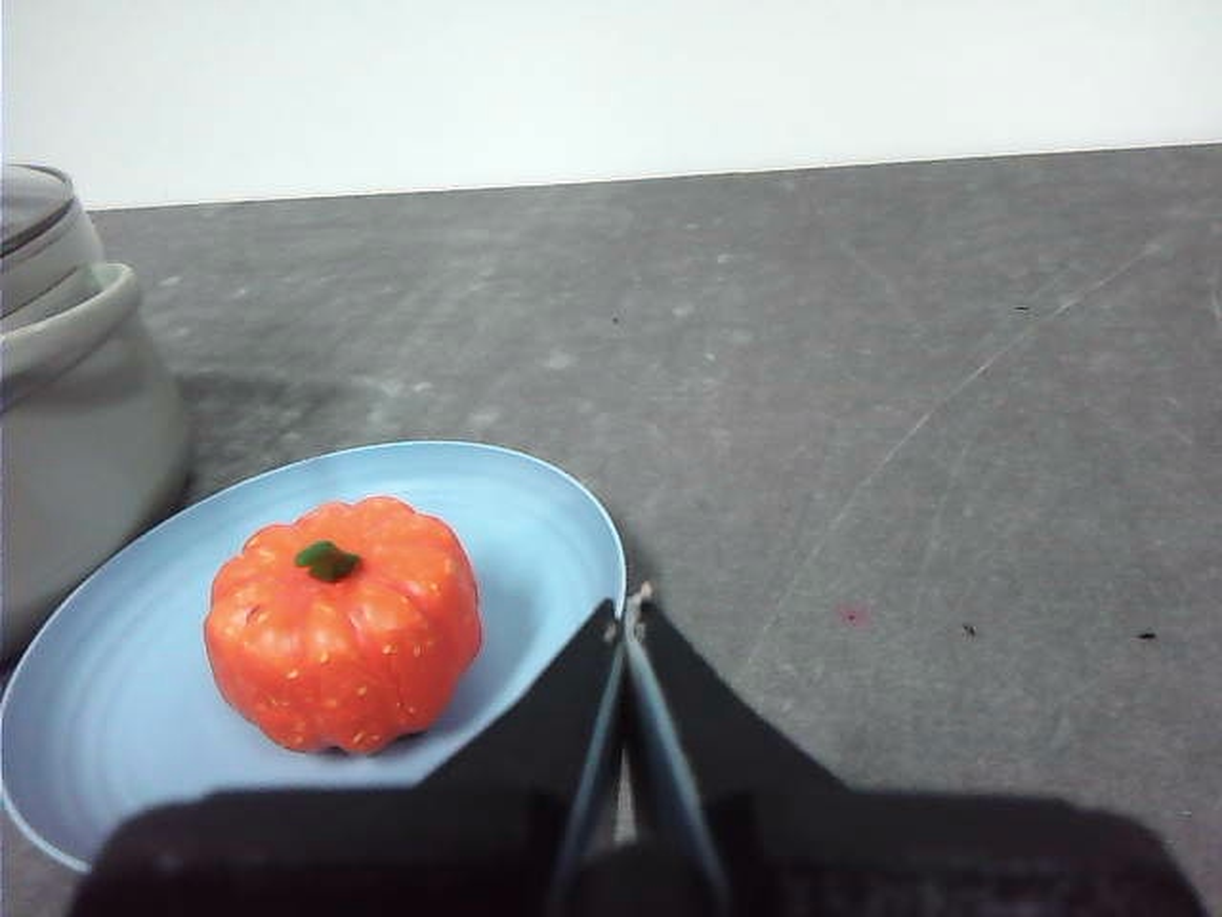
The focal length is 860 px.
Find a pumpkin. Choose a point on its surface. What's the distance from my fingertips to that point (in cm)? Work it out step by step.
Where the fingertips would meet: at (625, 621), depth ≈ 13.4 cm
Pumpkin: at (346, 619), depth ≈ 24.1 cm
Forward = object depth - fingertip depth = 24.1 - 13.4 = 10.7 cm
Right of the fingertips ≈ -7.8 cm
Down from the fingertips ≈ 2.0 cm
Straight-line distance = √(forward² + right² + down²) = √(10.7² + (-7.8)² + 2.0²) = 13.4 cm
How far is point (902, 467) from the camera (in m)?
0.36
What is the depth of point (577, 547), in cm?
32.3
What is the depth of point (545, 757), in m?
0.08
